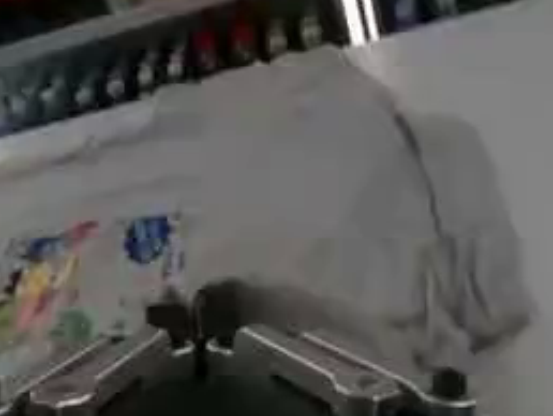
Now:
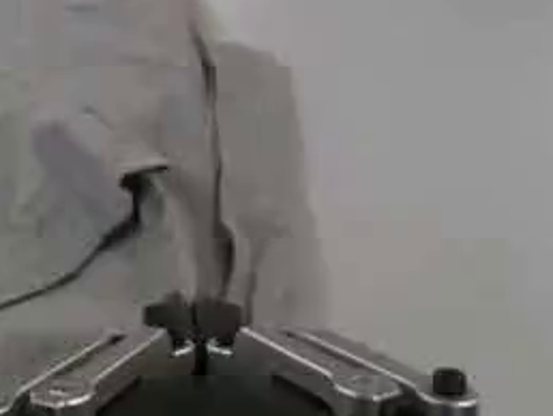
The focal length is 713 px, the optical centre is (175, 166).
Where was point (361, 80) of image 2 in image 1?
out of view
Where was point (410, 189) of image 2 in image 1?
out of view
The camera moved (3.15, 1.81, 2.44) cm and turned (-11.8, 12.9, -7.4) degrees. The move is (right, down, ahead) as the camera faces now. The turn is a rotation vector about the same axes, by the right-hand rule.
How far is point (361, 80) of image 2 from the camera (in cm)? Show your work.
Same point in image 1: out of view, so can't triangulate
Estimated depth ≈ 36.6 cm
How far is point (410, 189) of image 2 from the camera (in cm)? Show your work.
Same point in image 1: out of view, so can't triangulate
Estimated depth ≈ 29.9 cm
